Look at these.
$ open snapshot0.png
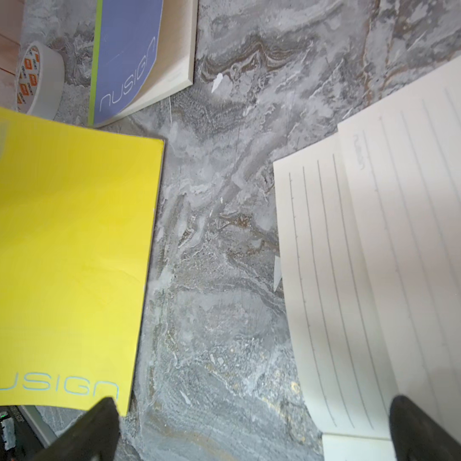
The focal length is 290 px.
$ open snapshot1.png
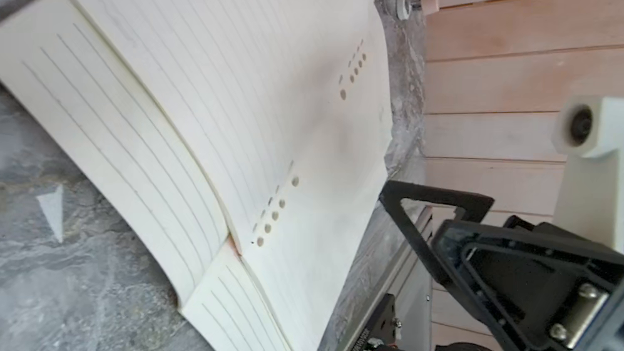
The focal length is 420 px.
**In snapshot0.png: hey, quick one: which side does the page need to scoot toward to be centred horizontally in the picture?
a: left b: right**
a

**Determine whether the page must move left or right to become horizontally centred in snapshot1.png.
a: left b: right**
b

